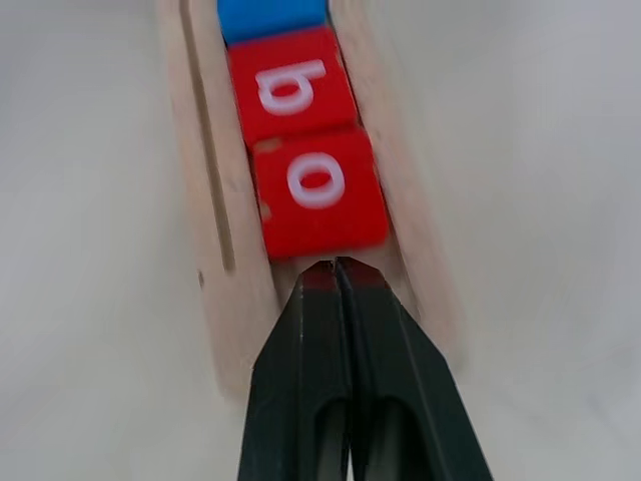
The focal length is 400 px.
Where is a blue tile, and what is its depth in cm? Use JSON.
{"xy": [245, 19], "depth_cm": 11.1}
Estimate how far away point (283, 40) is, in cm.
11.0
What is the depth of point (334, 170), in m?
0.099
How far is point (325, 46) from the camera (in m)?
0.109
